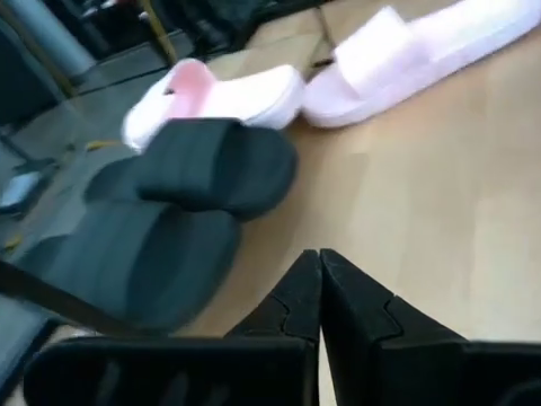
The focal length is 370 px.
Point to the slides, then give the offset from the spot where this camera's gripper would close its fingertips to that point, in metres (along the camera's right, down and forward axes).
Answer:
(189,262), offset (-0.069, 0.021, 0.146)

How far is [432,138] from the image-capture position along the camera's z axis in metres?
0.33

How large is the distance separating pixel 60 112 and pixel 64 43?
981mm

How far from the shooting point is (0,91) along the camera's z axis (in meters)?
3.98

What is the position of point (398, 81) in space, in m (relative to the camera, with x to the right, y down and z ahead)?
(0.123, -0.116, 0.348)

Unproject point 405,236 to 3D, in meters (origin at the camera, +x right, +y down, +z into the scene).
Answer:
(0.103, 0.025, 0.275)

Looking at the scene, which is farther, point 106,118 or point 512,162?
point 106,118

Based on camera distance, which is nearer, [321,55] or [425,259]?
[425,259]

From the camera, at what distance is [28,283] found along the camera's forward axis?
18.9 cm

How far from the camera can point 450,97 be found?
35.0 cm

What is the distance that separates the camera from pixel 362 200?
318mm

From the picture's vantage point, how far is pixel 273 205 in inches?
10.96

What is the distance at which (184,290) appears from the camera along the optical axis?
241mm

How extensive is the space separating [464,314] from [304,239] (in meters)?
0.14

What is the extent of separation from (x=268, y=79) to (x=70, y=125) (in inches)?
158.00

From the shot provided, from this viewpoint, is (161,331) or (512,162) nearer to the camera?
(161,331)

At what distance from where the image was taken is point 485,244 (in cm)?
24.3

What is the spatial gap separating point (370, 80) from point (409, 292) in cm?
20.2
